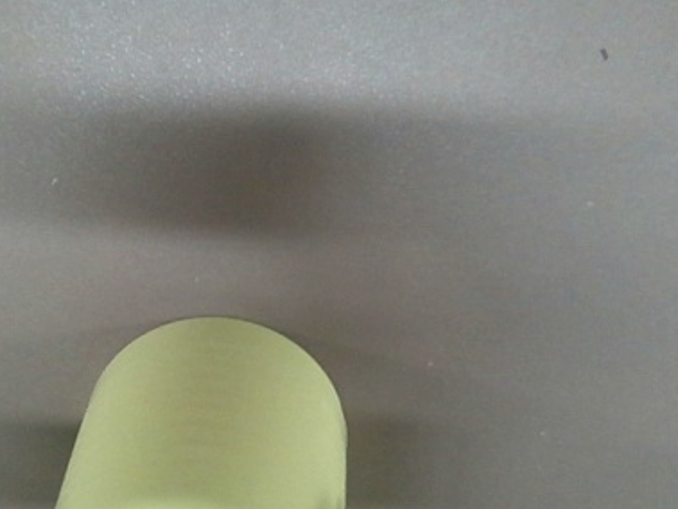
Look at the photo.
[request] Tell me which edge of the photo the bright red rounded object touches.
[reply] The bottom edge, but it's pale yellow-green, not red.
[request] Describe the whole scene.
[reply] A plain grey surface fills most of the view, with soft dark shadows across it and a few tiny specks. A smooth, pale yellow-green object with a rounded end comes in from the bottom edge, left of centre.
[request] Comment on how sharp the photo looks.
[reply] Somewhat soft and grainy.
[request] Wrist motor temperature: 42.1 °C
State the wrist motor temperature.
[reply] 42.1 °C
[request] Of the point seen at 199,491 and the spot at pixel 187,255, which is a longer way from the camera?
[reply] the spot at pixel 187,255
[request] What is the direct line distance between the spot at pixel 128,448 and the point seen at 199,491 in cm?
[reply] 2.0 cm
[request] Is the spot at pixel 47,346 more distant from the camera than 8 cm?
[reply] yep
